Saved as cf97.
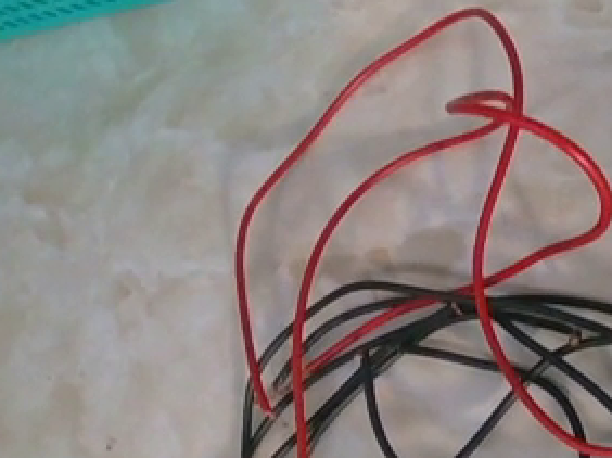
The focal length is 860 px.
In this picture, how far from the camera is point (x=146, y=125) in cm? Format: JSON {"estimate_cm": 41.5}
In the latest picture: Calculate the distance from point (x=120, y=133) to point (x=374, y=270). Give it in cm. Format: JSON {"estimate_cm": 17.0}
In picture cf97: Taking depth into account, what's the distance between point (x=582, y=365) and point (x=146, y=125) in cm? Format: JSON {"estimate_cm": 24.3}
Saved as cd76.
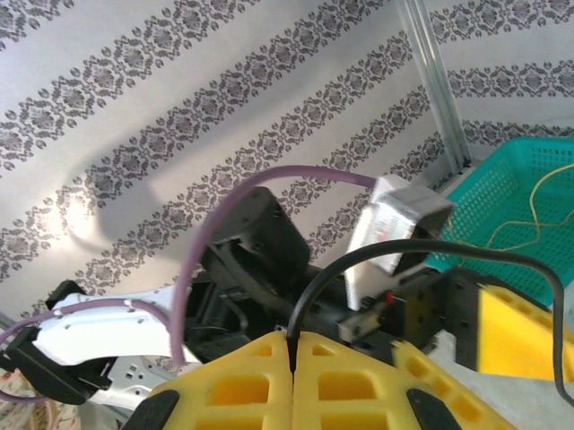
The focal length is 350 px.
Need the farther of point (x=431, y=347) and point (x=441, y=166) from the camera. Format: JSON {"estimate": "point (x=441, y=166)"}
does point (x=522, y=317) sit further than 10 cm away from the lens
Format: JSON {"estimate": true}
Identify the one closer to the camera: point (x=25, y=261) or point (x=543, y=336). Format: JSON {"estimate": "point (x=543, y=336)"}
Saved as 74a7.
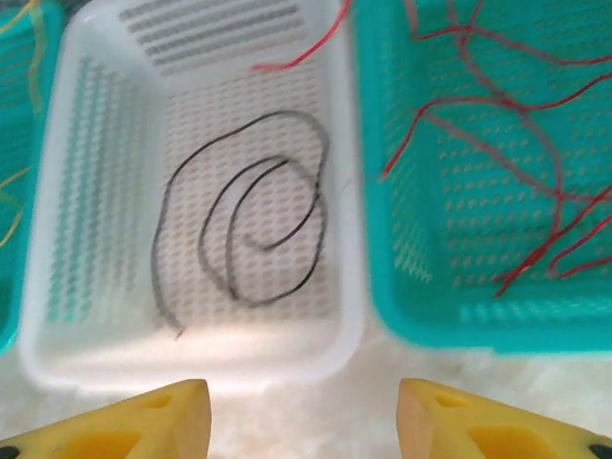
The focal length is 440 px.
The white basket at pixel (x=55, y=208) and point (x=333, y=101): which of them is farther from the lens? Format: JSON {"estimate": "white basket at pixel (x=55, y=208)"}
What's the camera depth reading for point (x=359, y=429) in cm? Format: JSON {"estimate_cm": 33.1}
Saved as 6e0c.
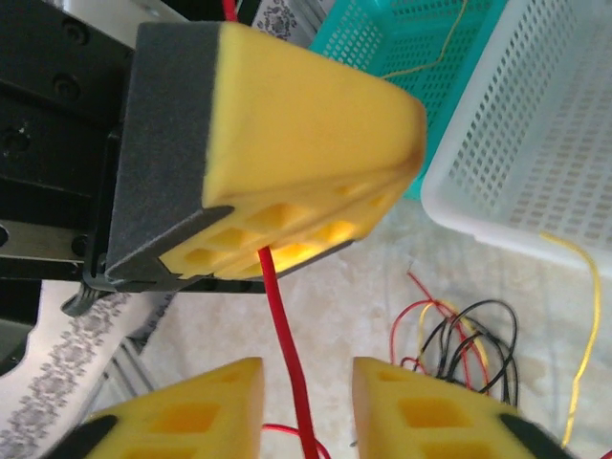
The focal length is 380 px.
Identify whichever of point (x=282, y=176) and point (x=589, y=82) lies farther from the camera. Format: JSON {"estimate": "point (x=589, y=82)"}
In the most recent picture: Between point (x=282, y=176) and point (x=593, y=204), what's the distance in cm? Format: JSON {"estimate_cm": 37.7}
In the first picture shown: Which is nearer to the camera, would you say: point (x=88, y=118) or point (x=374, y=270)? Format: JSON {"estimate": "point (x=374, y=270)"}
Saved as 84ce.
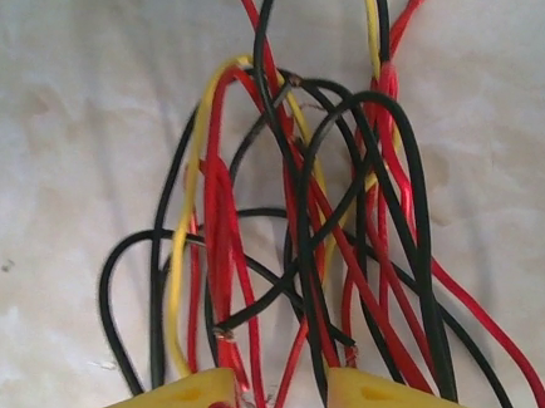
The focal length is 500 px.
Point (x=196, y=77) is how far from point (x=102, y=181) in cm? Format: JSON {"estimate_cm": 5.6}
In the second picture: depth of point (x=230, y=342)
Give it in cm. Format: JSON {"estimate_cm": 27.3}
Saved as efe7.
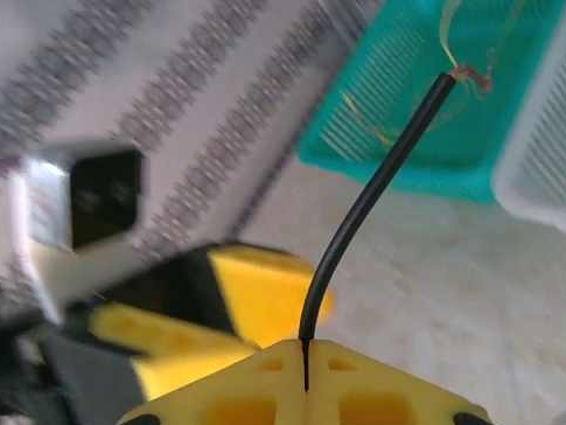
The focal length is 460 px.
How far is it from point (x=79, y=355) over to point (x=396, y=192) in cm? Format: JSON {"estimate_cm": 48.8}
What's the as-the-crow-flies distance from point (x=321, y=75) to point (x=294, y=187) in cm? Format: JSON {"estimate_cm": 27.4}
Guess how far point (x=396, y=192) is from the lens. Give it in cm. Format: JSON {"estimate_cm": 58.5}
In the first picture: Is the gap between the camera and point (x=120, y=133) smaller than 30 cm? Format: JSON {"estimate": false}
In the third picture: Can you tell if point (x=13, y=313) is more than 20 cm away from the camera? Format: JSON {"estimate": true}
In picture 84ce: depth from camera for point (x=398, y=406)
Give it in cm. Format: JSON {"estimate_cm": 7.4}
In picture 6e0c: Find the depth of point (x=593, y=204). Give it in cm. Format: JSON {"estimate_cm": 33.4}
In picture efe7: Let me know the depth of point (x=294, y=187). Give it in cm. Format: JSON {"estimate_cm": 72.4}
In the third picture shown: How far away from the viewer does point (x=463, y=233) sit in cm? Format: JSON {"estimate_cm": 34.4}
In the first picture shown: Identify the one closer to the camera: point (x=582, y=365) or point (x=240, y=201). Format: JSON {"estimate": "point (x=582, y=365)"}
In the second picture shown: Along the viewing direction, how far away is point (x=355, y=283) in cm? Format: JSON {"estimate_cm": 20.0}
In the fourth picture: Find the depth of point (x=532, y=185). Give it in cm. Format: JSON {"estimate_cm": 37.3}
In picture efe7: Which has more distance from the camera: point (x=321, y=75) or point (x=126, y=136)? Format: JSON {"estimate": "point (x=321, y=75)"}
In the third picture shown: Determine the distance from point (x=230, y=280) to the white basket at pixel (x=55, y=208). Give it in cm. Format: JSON {"estimate_cm": 15.8}
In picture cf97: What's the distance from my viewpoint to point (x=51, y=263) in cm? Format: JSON {"estimate_cm": 42.5}
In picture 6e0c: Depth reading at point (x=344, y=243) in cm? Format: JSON {"estimate_cm": 10.4}
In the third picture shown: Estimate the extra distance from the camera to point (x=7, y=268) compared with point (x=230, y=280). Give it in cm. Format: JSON {"estimate_cm": 9.6}
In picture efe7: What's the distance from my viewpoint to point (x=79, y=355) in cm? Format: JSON {"estimate_cm": 15.1}
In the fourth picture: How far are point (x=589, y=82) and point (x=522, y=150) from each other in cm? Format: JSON {"estimate_cm": 9.6}
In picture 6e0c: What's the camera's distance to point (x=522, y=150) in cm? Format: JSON {"estimate_cm": 38.5}
